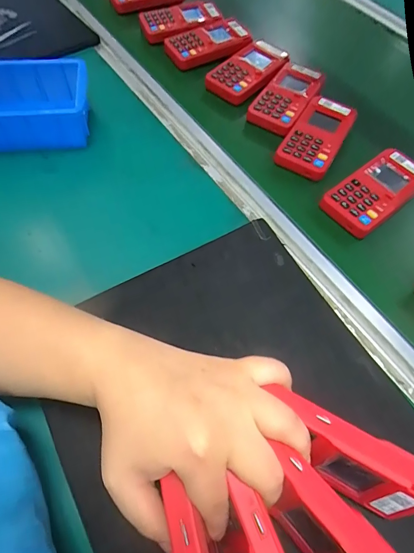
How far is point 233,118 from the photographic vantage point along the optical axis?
44.6 centimetres

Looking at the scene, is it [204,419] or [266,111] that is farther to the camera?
[266,111]

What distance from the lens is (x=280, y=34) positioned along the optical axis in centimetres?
132.4

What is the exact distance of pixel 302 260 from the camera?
346 millimetres

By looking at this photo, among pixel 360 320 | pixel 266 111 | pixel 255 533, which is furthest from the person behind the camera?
pixel 266 111

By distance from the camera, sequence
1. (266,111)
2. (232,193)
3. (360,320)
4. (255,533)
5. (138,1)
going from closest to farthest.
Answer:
1. (255,533)
2. (360,320)
3. (232,193)
4. (266,111)
5. (138,1)

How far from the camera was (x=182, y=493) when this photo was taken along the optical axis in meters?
0.19

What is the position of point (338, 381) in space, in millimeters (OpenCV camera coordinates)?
(112, 89, 300)

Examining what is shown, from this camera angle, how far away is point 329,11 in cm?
136.2

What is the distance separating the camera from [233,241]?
1.107ft

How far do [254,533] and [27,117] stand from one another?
39.7cm

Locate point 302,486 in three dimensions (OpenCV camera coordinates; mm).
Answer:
(53, 117, 198)

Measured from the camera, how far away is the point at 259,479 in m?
0.19

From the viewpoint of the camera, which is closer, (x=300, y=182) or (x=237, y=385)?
(x=237, y=385)

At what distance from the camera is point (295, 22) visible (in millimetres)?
1315

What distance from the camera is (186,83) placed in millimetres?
487

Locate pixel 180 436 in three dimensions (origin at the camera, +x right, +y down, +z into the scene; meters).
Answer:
(-0.014, 0.082, 0.182)

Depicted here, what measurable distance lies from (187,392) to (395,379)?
197 mm

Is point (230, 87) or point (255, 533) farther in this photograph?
point (230, 87)

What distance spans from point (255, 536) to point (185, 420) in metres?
0.07

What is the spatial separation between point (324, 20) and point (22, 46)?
4.428ft

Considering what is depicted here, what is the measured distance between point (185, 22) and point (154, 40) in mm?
52

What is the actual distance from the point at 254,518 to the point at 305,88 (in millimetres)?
453
